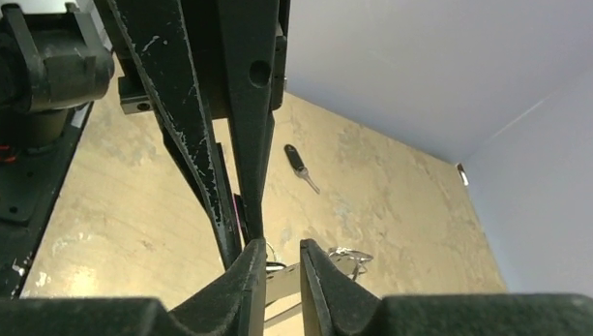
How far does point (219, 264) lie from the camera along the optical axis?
1.496 ft

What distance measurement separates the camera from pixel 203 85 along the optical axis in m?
0.159

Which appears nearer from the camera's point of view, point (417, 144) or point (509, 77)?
point (509, 77)

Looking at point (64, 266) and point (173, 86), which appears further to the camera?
point (64, 266)

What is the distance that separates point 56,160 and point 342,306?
1.371 ft

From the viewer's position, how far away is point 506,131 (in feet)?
2.860

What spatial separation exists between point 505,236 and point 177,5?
0.820m

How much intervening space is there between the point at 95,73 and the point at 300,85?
1.475 ft

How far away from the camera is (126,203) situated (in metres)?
0.437

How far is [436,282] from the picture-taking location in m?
0.640

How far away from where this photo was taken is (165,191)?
472 millimetres

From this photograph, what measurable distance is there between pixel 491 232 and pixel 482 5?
16.67 inches

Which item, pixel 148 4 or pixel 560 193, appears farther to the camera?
pixel 560 193

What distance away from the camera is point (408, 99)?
0.799 meters

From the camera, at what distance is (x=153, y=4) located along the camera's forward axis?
124mm

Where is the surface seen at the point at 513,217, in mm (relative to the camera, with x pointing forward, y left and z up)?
(800, -411, -93)

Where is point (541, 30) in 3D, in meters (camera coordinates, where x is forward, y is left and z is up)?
(0.706, -0.415, 0.233)

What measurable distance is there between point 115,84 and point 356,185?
384 millimetres

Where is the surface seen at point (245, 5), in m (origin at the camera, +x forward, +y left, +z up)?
(0.131, 0.016, 0.051)

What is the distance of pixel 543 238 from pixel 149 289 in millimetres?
666

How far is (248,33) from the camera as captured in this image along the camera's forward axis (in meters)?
0.137

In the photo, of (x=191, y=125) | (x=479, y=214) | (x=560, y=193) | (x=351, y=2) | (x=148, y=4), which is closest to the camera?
(x=148, y=4)

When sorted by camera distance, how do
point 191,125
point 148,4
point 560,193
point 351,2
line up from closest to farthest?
point 148,4, point 191,125, point 351,2, point 560,193
